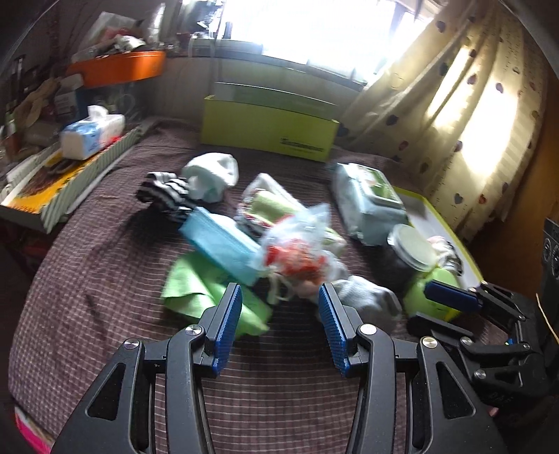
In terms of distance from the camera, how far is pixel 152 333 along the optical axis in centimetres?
14.1

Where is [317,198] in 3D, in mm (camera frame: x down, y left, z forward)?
(-56, -63, 337)

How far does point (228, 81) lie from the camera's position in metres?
0.49

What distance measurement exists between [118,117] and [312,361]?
56.5 cm

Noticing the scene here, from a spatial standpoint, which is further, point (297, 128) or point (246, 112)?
point (297, 128)

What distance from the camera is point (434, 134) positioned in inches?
22.77

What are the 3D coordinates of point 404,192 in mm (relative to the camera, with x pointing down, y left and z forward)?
(-92, -278, 408)

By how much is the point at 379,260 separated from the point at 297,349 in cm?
15.7

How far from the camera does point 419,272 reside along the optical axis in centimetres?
20.8

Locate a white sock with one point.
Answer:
(212, 175)

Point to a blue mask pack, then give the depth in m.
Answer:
(219, 241), 0.187 m

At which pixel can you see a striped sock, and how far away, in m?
[167,196], 0.203 m

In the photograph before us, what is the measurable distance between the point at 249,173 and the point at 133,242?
0.712ft

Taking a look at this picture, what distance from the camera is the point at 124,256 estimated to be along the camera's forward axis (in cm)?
17.8

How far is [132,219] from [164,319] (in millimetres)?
132

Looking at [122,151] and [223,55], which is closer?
[122,151]

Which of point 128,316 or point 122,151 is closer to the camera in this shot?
point 128,316

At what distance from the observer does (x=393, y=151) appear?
62.9 centimetres

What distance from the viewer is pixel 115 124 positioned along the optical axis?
322 mm

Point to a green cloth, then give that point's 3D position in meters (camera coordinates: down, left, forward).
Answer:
(195,290), at (0.044, 0.065, 0.157)

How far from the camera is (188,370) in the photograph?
57 millimetres
